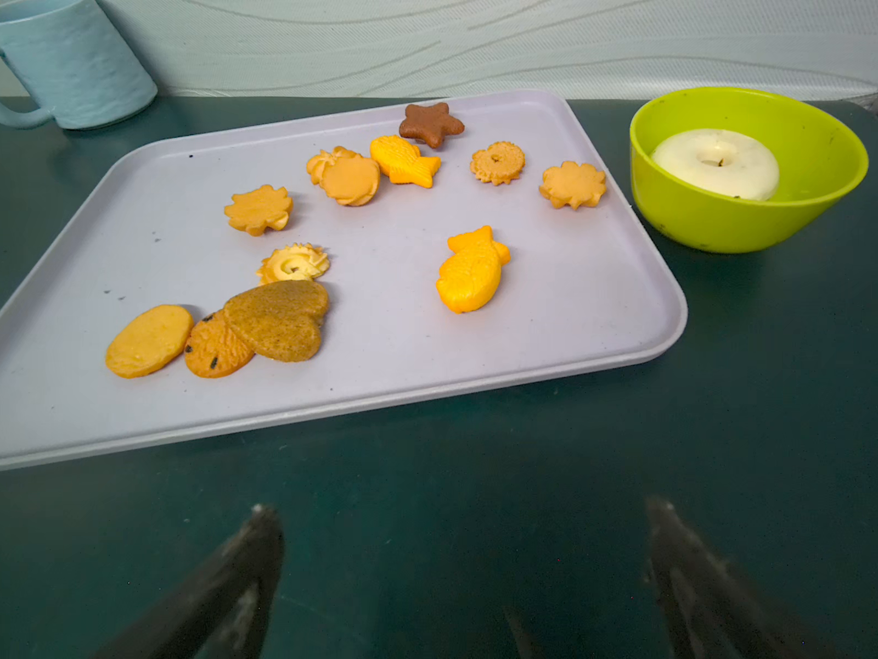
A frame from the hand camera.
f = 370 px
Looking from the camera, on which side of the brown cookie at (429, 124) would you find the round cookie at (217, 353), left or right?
left
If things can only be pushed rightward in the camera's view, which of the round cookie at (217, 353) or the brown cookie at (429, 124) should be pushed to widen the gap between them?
the brown cookie
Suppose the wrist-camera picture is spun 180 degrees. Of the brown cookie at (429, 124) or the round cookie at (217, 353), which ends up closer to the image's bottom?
the brown cookie
